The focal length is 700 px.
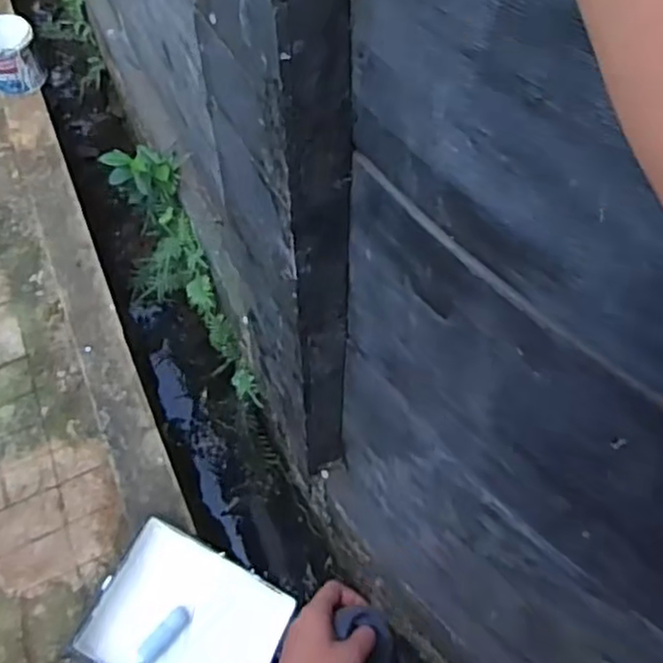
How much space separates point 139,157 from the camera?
200.9 cm

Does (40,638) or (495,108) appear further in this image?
(40,638)

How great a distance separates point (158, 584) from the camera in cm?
147.6

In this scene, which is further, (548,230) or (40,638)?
(40,638)

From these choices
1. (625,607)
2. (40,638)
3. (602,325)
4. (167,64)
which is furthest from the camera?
(167,64)

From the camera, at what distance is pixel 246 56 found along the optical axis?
0.800m

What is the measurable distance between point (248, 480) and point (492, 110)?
1.664 metres

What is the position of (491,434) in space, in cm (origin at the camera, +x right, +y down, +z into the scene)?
(21.6, 13.5, 99.0)

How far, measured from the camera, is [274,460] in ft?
6.753

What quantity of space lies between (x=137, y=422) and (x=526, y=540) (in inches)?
37.16

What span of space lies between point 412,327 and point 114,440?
95.2 cm

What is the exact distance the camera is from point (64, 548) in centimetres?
169.8

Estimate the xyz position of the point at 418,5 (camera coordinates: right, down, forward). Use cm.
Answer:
(7.9, -29.2, 59.5)

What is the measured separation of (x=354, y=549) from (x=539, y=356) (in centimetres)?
106.4

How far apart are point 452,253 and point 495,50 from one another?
10.79 inches

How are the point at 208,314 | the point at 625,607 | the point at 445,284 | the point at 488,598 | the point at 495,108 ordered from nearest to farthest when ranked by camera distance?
the point at 495,108
the point at 445,284
the point at 625,607
the point at 488,598
the point at 208,314

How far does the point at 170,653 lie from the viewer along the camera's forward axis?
4.706ft

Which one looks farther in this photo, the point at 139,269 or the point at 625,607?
the point at 139,269

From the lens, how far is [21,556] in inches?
66.29

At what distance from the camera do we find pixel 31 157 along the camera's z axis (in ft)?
6.836

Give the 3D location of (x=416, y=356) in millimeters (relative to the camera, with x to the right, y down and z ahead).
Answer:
(121, 32, 1028)

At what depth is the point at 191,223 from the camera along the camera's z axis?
6.647 feet

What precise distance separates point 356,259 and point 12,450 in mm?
1222
